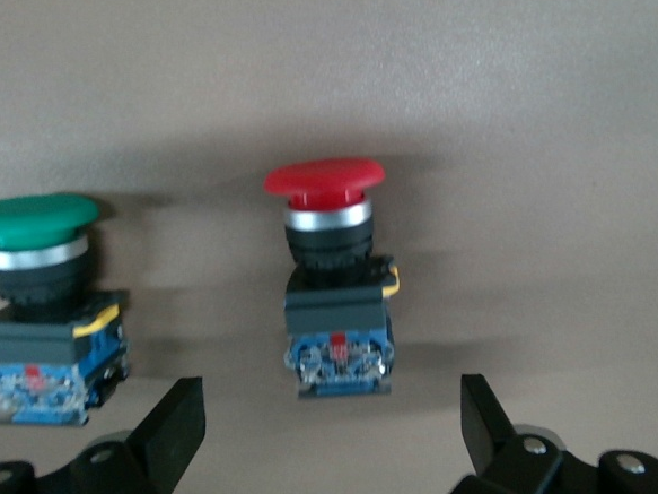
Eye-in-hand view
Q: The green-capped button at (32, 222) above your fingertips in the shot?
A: Yes.
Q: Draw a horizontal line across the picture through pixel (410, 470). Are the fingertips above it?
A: Yes.
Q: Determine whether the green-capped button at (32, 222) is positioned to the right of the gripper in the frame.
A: No.
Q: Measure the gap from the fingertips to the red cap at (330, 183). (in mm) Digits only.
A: 77
